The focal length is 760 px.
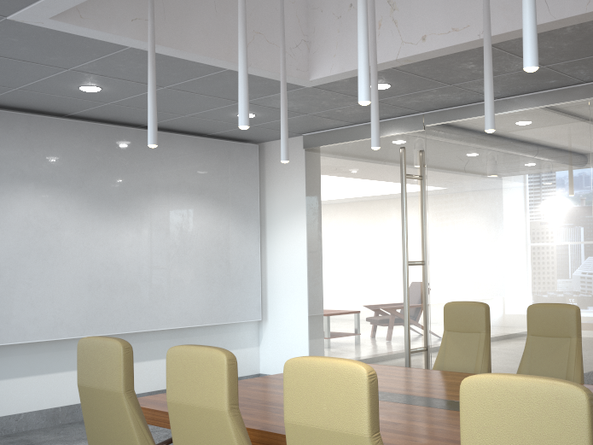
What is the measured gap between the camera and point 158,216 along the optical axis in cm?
952

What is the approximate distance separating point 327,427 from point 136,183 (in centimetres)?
695

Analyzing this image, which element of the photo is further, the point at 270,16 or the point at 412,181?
the point at 412,181

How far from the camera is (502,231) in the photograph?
8.11 meters

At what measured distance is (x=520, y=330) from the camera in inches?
312

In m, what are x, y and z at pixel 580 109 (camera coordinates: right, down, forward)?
(2.87, -1.14, 7.52)

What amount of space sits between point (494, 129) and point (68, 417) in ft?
20.0

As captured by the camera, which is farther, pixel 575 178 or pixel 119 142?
pixel 119 142

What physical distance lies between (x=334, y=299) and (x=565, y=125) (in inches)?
147

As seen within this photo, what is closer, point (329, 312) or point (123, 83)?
point (123, 83)

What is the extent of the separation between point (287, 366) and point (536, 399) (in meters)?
1.06

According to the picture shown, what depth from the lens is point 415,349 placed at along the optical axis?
29.0ft

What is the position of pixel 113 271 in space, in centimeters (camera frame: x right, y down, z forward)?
(-214, 57, 904)

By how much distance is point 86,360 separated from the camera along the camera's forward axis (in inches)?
157

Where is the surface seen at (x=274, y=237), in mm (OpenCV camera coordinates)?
(-309, 205, 10705)

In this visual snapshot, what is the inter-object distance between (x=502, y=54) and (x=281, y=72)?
74.5 inches

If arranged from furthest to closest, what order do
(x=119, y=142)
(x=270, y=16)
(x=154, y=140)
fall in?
(x=119, y=142)
(x=270, y=16)
(x=154, y=140)

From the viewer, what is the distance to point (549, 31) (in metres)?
5.74

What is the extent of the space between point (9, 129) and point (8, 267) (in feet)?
4.82

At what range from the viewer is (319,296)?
10009mm

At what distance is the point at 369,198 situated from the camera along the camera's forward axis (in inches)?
372

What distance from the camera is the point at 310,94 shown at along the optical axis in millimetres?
7845

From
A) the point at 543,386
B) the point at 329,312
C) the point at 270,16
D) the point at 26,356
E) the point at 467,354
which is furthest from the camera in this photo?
the point at 329,312
